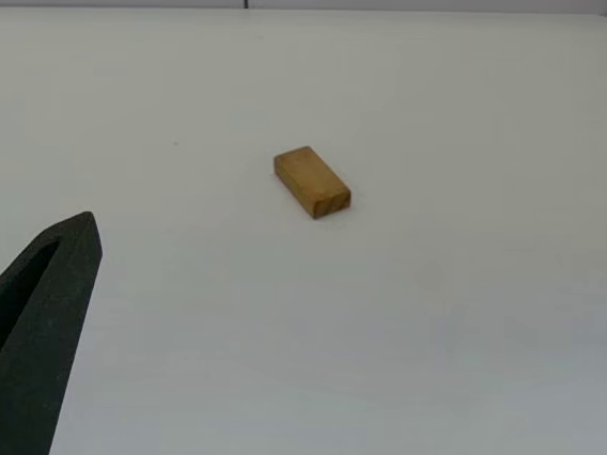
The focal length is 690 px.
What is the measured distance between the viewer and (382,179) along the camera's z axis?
0.488 meters

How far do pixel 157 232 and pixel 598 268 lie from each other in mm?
277

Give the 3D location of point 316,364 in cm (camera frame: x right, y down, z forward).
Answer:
(0.7, 7.3, 36.4)

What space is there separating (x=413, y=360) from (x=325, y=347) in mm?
48

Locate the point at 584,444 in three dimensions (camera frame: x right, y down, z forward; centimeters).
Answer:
(13.6, 10.6, 32.9)

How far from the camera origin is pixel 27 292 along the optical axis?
0.331 ft

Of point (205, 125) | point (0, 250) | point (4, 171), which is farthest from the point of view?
point (205, 125)

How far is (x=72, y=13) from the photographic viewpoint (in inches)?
26.80

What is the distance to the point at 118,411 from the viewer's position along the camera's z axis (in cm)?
34.1

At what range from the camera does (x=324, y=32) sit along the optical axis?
658 mm

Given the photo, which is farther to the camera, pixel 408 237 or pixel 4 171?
pixel 4 171

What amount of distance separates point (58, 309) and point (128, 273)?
319 millimetres

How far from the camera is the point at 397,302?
399mm

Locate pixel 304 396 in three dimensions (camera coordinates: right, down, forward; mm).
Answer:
(0, 87, 349)

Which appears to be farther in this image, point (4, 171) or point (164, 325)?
point (4, 171)

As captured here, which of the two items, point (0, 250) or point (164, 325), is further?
point (0, 250)

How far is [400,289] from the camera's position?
40.7 cm

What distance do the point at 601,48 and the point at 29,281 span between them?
64.6cm

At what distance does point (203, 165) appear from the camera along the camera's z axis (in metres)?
0.499

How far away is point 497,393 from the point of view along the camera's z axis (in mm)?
351

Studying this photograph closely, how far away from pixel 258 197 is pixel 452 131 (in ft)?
0.544

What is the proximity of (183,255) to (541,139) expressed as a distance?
0.286 m

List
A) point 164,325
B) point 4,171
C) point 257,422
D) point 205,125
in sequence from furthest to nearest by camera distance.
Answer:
1. point 205,125
2. point 4,171
3. point 164,325
4. point 257,422
